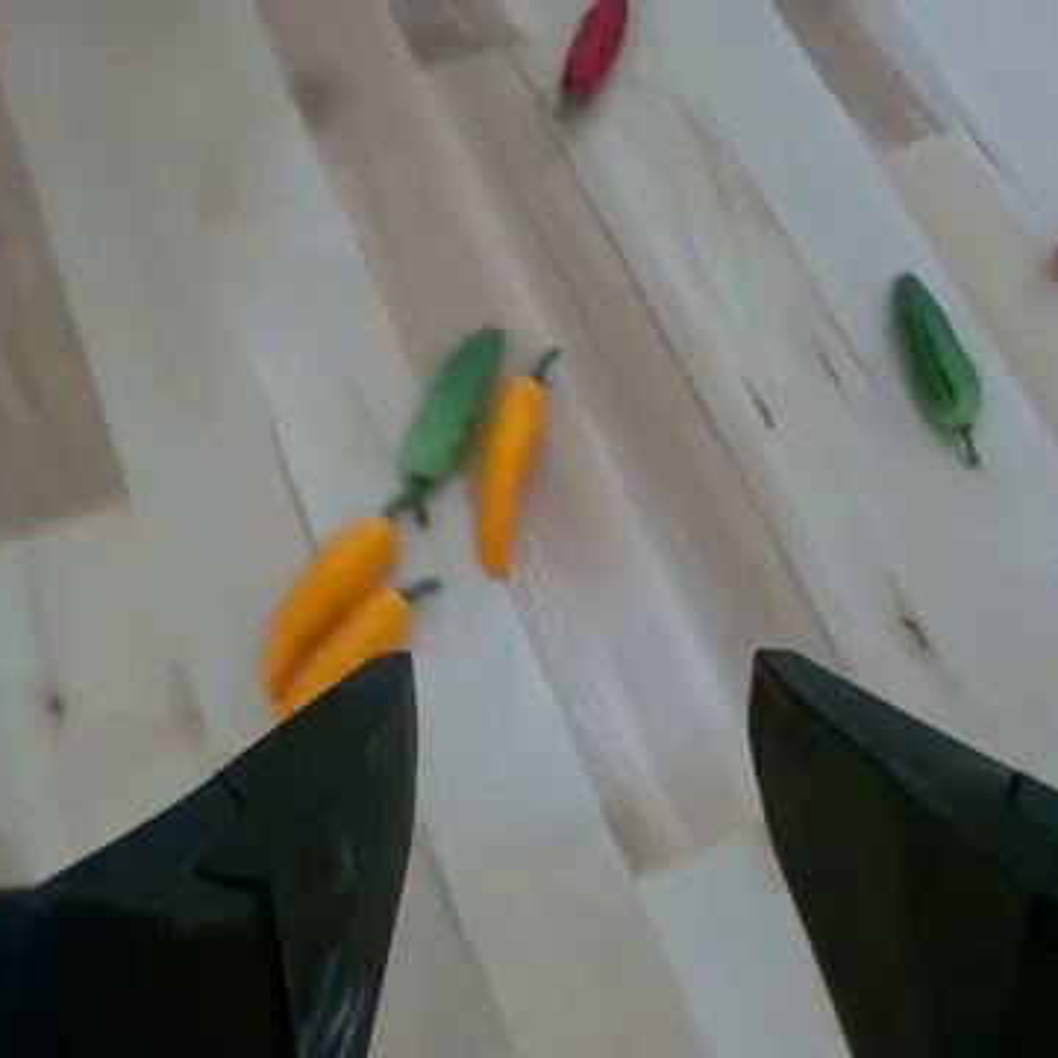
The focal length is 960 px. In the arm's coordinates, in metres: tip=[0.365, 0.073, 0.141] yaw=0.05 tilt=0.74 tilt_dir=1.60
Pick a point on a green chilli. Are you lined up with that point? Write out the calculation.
Green chilli: at (947, 386)
Going straight down, the gripper lands at: (523, 816)
Gap right in the image ≈ 0.125 m
Gap up in the image ≈ 0.121 m
Image right, in the arm's axes = (cos(yaw), sin(yaw)) = (cos(0.05), sin(0.05)) = (0.999, 0.050)
Image up, in the arm's axes = (-sin(yaw), cos(yaw)) = (-0.050, 0.999)
Move = gap right * image right + gap up * image up = 0.125 * (0.999, 0.050) + 0.121 * (-0.050, 0.999) = (0.119, 0.127) m
New position = tip + move = (0.365, 0.073) + (0.119, 0.127) = (0.484, 0.200) m
Length of the move = sqrt(0.119^2 + 0.127^2) = 0.174 m
Lined up (within 0.02 m)? 0.174 >= 0.02, so no
